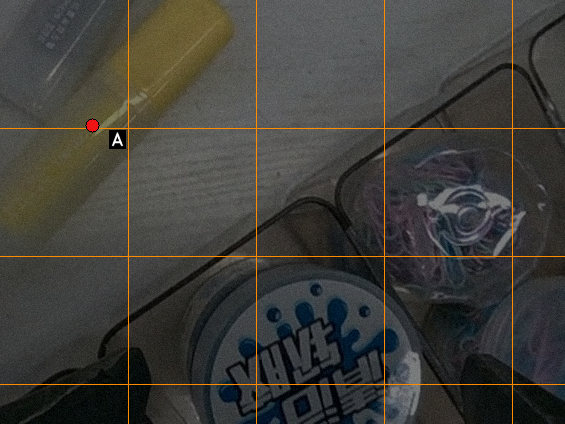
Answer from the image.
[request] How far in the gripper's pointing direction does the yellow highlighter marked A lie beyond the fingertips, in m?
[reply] 0.082 m.
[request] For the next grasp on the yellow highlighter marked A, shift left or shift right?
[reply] Left.
